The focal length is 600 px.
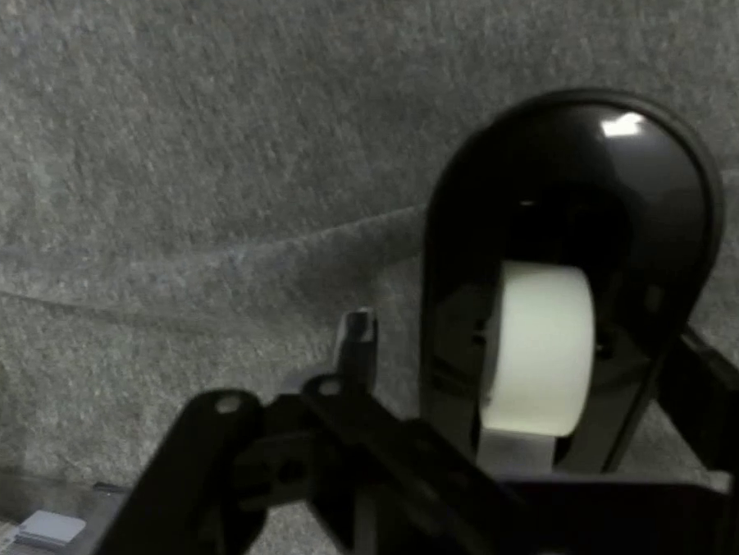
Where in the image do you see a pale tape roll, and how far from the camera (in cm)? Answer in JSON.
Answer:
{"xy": [544, 349], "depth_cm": 13.6}

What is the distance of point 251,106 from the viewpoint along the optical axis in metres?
0.192

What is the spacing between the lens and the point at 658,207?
130 mm

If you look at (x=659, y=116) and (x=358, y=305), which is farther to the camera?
(x=358, y=305)

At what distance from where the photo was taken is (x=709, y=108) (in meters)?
0.177

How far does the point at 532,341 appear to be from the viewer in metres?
0.136

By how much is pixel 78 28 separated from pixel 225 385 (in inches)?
4.87

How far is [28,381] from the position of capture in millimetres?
225

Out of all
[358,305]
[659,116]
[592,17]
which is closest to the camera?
[659,116]

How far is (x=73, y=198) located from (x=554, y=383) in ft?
0.539

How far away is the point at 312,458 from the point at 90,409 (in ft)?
0.470

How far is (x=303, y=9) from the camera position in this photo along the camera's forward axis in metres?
0.183

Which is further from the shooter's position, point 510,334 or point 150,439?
point 150,439

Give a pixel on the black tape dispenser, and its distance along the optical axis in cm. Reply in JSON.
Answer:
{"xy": [580, 167], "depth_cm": 12.9}

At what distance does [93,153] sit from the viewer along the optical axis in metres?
0.201

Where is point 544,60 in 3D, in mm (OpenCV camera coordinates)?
(53, -66, 179)

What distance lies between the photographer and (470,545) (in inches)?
2.86

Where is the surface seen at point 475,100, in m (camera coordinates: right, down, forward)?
(0.033, -0.055, 0.184)

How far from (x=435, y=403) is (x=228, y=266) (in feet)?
0.284
